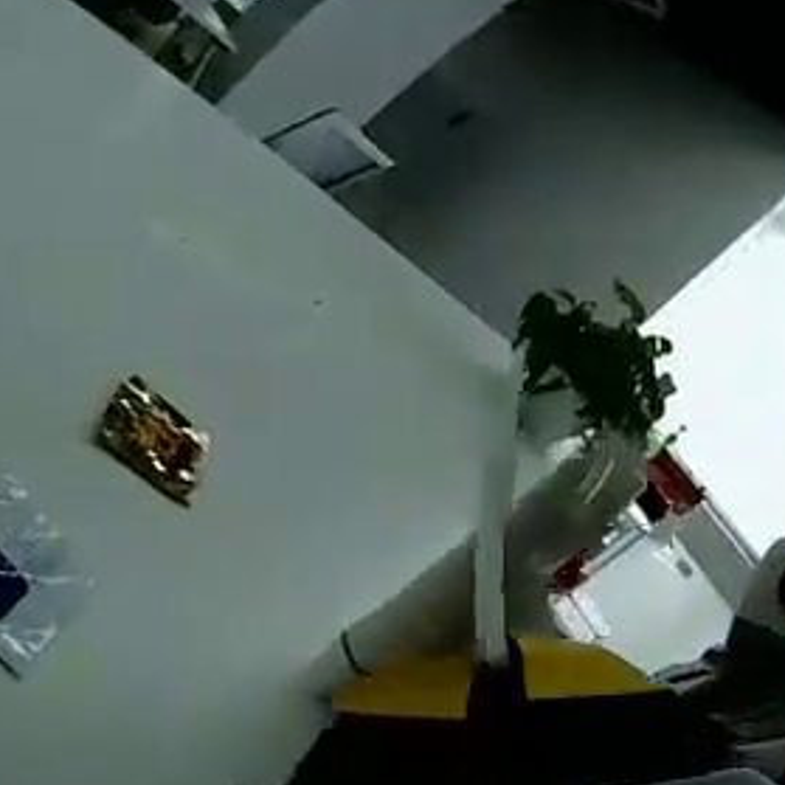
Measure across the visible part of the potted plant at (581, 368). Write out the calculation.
Actual size ≈ 25.1 cm
Edges: (524, 374), (653, 362)
Apparent size = sqrt((653 - 524)^2 + (374 - 362)^2) = 130 px
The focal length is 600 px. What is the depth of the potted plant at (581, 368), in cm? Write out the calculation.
Distance from the camera = focal length * actual size / apparent size = 600 * 25.1 / 130 = 115.8 cm
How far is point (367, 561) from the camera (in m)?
0.371
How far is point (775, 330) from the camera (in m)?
2.389
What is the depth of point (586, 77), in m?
3.082
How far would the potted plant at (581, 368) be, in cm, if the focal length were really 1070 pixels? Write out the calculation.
Distance from the camera = focal length * actual size / apparent size = 1070 * 25.1 / 130 = 206.6 cm
